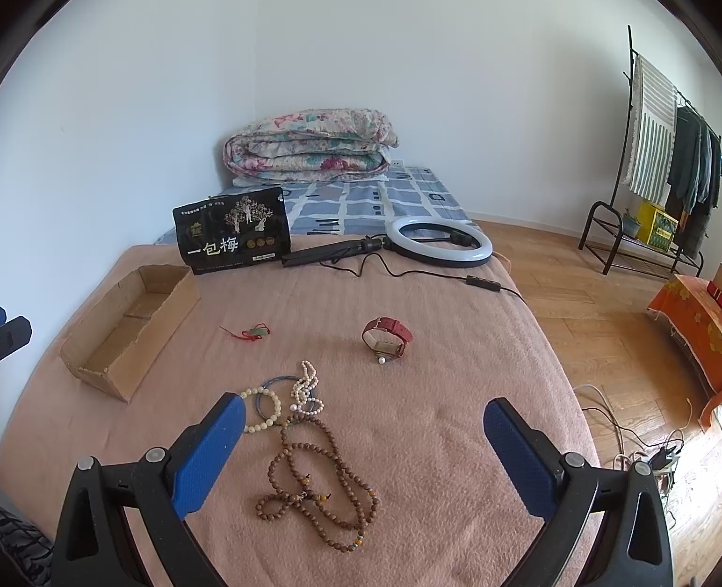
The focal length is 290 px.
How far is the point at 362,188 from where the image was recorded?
1089 millimetres

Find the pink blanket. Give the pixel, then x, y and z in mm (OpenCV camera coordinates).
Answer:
(453, 431), at (103, 151, 281)

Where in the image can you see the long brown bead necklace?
[313,492]

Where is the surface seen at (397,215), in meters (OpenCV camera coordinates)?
(0.110, -0.234, 0.841)

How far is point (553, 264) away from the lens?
4.264 ft

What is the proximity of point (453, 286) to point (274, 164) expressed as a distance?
968 millimetres

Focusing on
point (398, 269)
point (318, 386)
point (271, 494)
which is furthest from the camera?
point (398, 269)

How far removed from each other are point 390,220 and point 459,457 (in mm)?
678

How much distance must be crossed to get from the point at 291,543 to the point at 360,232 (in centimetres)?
66.8

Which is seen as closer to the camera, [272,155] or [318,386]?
[318,386]

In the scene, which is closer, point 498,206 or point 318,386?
point 318,386

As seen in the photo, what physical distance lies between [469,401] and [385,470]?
0.134 m

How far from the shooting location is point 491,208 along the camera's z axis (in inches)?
66.29

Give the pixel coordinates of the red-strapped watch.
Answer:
(388, 335)

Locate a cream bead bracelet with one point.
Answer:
[266,410]

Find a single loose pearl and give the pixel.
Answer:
[381,359]

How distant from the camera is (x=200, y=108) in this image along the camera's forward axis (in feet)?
2.826

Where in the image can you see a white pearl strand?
(306, 394)

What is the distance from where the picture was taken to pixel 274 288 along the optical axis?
1.644 ft

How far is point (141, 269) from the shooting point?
0.457 m

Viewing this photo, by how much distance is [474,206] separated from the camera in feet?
5.541

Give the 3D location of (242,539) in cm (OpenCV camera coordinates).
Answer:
(-11.1, 22.5, 17.5)

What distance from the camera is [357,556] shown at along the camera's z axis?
0.568 feet
